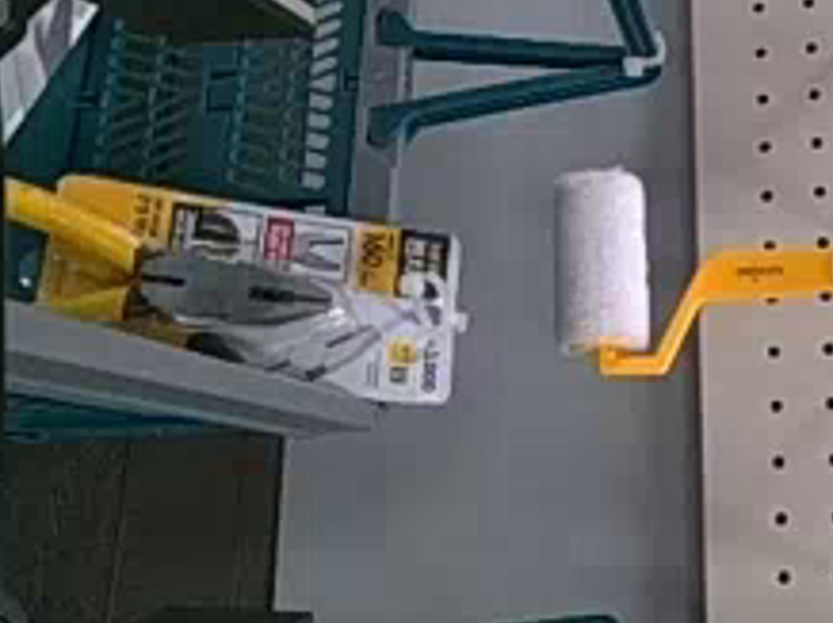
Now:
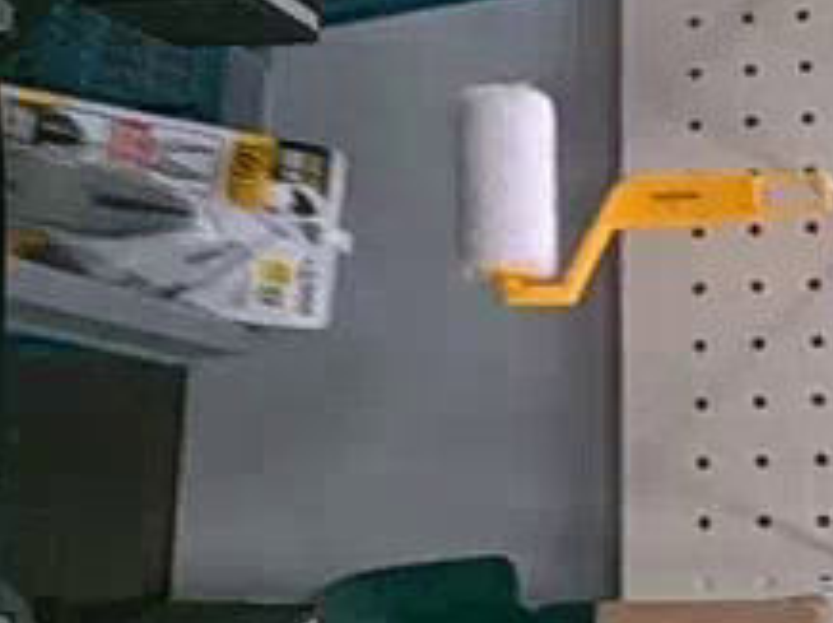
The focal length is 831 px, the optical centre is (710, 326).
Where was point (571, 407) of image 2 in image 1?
[650, 464]
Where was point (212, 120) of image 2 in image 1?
[342, 213]
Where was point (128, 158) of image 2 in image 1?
[276, 253]
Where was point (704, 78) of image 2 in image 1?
[774, 152]
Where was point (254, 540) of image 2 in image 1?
[349, 594]
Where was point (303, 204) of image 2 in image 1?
[430, 290]
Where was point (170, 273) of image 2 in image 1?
[313, 357]
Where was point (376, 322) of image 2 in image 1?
[463, 384]
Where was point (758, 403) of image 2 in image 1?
out of view
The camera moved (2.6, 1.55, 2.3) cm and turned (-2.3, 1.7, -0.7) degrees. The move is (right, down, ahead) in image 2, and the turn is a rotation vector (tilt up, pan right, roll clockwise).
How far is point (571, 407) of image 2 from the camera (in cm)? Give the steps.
In image 1: (650, 464)
Lens distortion: small
Corrected for the turn = (650, 464) rotated by (2.3, -1.7, 0.7) degrees = (624, 429)
Shift in x = 624 - 571 = 53 px
Pixels from centre = 624 - 710 = -86 px
Depth = (focal length * move right - pixels from centre * move ahead) / shift = (831 * 2.6 - (-86) * 2.3) / 53 = (2160.6 - (-197.8)) / 53 = 2358.4 / 53 = 44.5 cm
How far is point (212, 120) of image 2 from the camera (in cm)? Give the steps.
In image 1: (342, 213)
Lens distortion: small
Corrected for the turn = (342, 213) rotated by (2.3, -1.7, 0.7) degrees = (311, 172)
Shift in x = 311 - 212 = 99 px
Pixels from centre = 311 - 710 = -399 px
Depth = (focal length * move right - pixels from centre * move ahead) / shift = (831 * 2.6 - (-399) * 2.3) / 99 = (2160.6 - (-917.7)) / 99 = 3078.3 / 99 = 31.1 cm
